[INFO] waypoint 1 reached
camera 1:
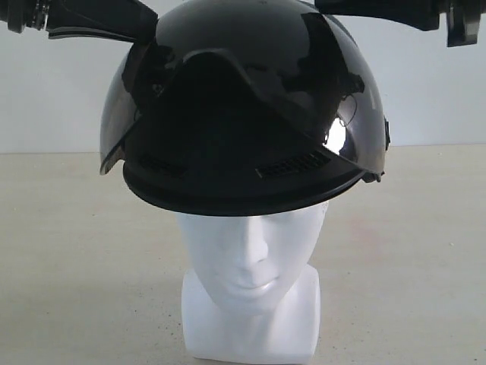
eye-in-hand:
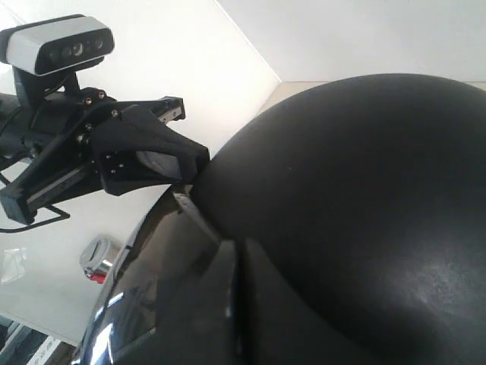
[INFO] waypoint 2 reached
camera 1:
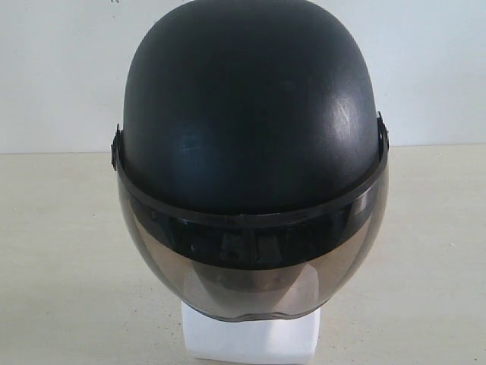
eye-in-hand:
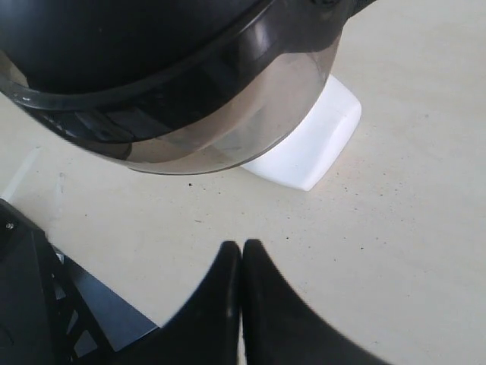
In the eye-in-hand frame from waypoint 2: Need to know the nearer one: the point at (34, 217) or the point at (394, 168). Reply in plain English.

The point at (394, 168), it seems.

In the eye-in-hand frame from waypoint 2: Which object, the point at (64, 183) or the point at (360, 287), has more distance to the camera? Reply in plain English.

Probably the point at (64, 183).

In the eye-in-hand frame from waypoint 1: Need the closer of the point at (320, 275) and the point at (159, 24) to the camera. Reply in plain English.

The nearer one is the point at (320, 275).

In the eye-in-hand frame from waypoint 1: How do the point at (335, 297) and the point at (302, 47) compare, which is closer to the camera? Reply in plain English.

Closer: the point at (335, 297)

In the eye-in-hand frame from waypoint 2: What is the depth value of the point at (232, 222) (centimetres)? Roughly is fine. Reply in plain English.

I'd estimate 46 cm.

